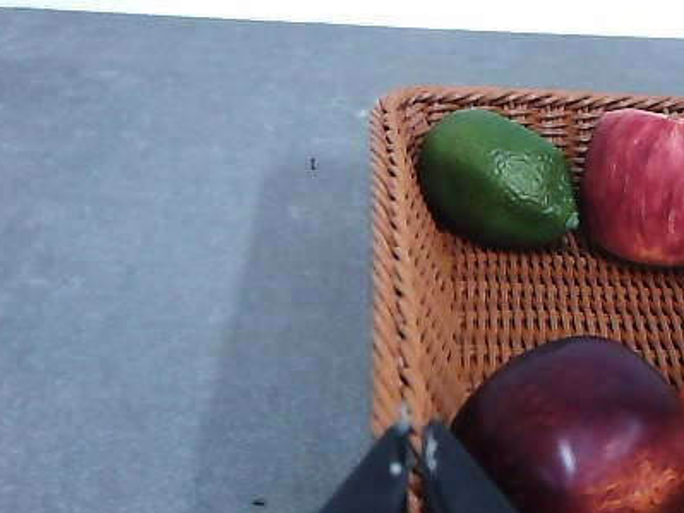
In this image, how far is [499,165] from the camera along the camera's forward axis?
34.3cm

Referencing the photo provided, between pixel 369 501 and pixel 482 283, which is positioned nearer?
pixel 369 501

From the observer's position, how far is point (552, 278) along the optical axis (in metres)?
0.349

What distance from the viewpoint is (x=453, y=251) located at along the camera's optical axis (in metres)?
0.367

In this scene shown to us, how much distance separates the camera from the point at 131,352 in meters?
0.324

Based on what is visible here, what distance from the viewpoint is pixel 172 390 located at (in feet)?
1.002

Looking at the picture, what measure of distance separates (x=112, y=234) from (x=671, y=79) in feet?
1.490

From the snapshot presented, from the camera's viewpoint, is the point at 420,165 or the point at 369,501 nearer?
the point at 369,501

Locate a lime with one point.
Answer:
(496, 175)

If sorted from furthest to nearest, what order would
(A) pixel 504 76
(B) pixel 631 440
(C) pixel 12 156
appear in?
(A) pixel 504 76
(C) pixel 12 156
(B) pixel 631 440

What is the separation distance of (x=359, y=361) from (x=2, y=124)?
0.310m

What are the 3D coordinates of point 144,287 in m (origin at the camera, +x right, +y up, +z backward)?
(-0.088, -0.014, -0.362)

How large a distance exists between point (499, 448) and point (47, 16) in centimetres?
63.1

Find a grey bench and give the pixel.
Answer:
(93, 313)

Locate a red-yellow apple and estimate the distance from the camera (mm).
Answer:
(662, 186), 318 mm

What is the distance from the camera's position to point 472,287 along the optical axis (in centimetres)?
34.3

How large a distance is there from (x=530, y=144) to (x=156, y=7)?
1.507 ft

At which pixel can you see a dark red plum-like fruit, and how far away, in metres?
(585, 438), 0.191 metres

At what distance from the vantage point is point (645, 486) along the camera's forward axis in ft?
0.626

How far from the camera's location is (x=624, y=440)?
192 mm

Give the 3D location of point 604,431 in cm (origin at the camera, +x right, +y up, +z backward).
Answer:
(6.7, -4.5, -19.3)
